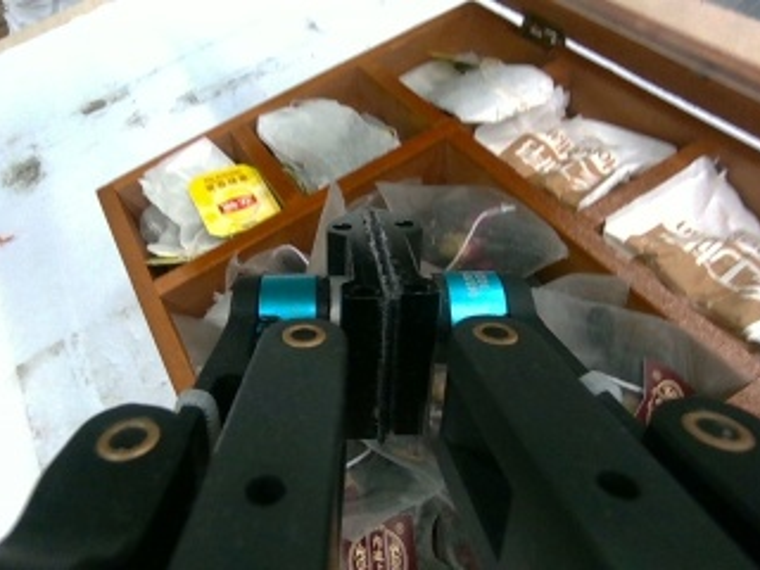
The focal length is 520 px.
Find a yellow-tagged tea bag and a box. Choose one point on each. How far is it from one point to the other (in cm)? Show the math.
Yellow-tagged tea bag: pixel (231, 195), depth ≈ 19.5 cm
Box: pixel (438, 155), depth ≈ 19.2 cm
Gap across the image ≈ 7.9 cm
Depth gap = 19.5 - 19.2 = 0.3 cm
Total distance = √(gap across the image² + depth gap²) = √(7.9² + 0.3²) = 7.9 cm
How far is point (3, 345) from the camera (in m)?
0.240
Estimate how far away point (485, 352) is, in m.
0.073
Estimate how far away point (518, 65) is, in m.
0.204
